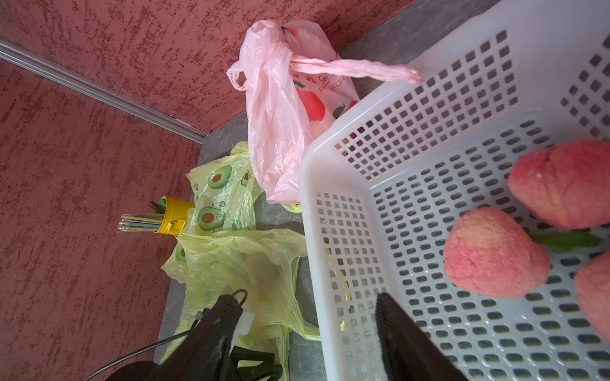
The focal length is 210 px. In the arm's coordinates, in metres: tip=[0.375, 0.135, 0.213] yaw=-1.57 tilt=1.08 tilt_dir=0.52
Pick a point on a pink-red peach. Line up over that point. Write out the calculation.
Pink-red peach: at (496, 265)
Spot straight below the gripper: (427, 297)
Error right in the image ≈ 0.066 m
Error up in the image ≈ 0.024 m
Image right, in the arm's axes = (cos(yaw), sin(yaw)) = (cos(-1.57), sin(-1.57)) = (0.001, -1.000)
Image up, in the arm's axes = (-sin(yaw), cos(yaw)) = (1.000, 0.001)
Move = error right × image right + error up × image up = 0.066 × (0.001, -1.000) + 0.024 × (1.000, 0.001) = (0.024, -0.066) m
New position = tip + move = (0.375, 0.135) + (0.024, -0.066) = (0.399, 0.069) m
Distance to move = √(0.024² + (-0.066)²) = 0.070 m
Already lined up (within 0.02 m)? 0.070 ≥ 0.02, so no
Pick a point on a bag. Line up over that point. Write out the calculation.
Bag: at (299, 89)
Spot straight below the gripper: (427, 297)
Error right in the image ≈ -0.052 m
Error up in the image ≈ 0.197 m
Image right, in the arm's axes = (cos(yaw), sin(yaw)) = (cos(-1.57), sin(-1.57)) = (0.001, -1.000)
Image up, in the arm's axes = (-sin(yaw), cos(yaw)) = (1.000, 0.001)
Move = error right × image right + error up × image up = -0.052 × (0.001, -1.000) + 0.197 × (1.000, 0.001) = (0.197, 0.052) m
New position = tip + move = (0.375, 0.135) + (0.197, 0.052) = (0.572, 0.187) m
Distance to move = √(0.197² + 0.052²) = 0.204 m
Already lined up (within 0.02 m)? 0.204 ≥ 0.02, so no
